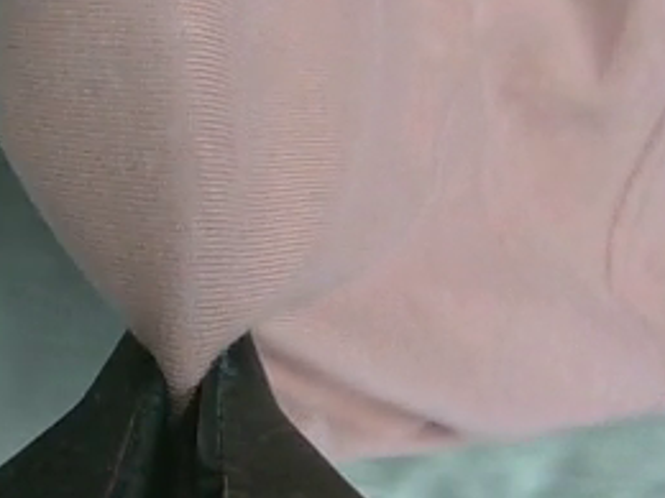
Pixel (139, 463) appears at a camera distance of 9 cm.
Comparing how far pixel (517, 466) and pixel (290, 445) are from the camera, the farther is pixel (517, 466).
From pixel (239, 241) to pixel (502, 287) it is 11 cm.
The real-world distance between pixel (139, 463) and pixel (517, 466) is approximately 20 cm.
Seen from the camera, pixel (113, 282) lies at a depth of 13 cm.
